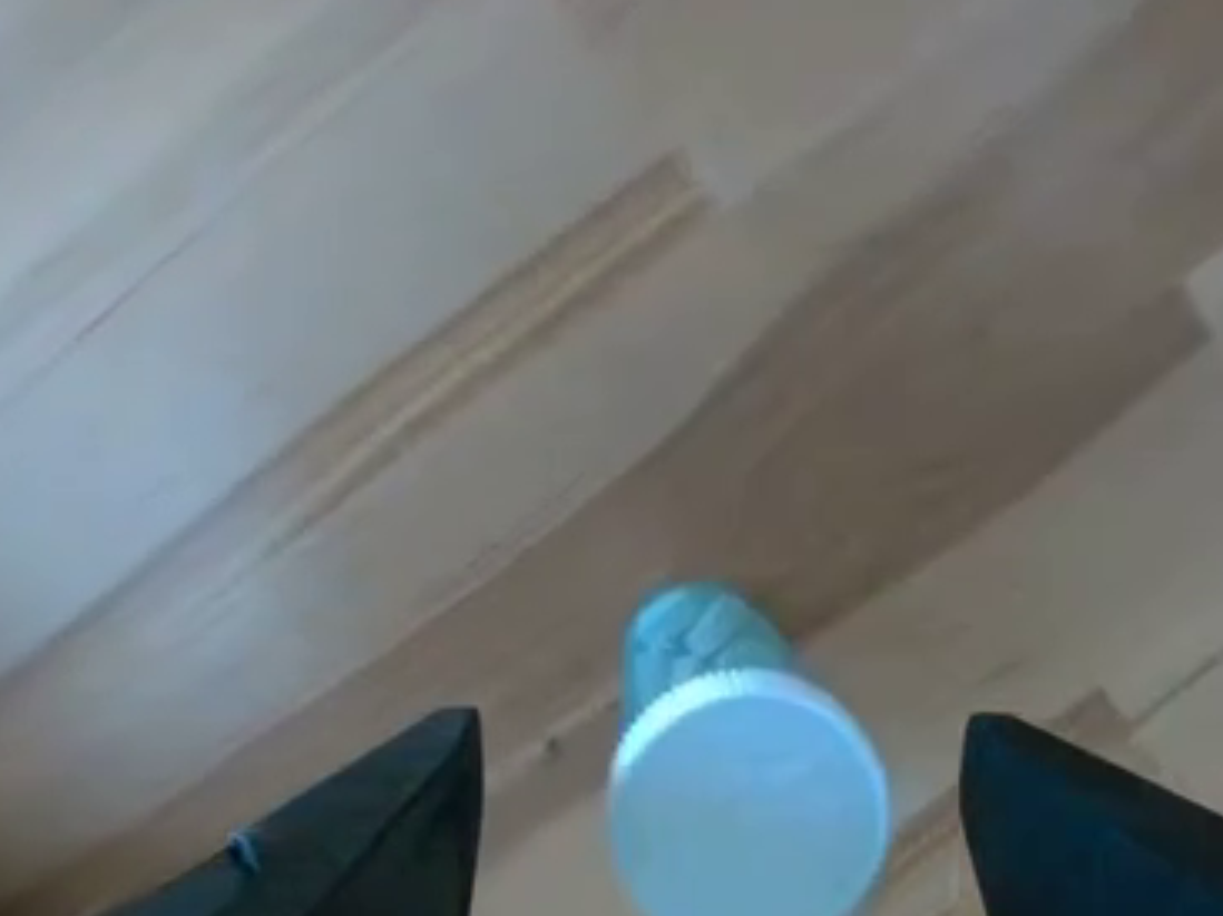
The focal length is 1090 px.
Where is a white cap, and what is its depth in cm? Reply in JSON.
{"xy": [736, 800], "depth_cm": 9.8}
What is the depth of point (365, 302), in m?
0.148
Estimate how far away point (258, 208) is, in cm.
14.5
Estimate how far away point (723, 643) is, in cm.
12.7
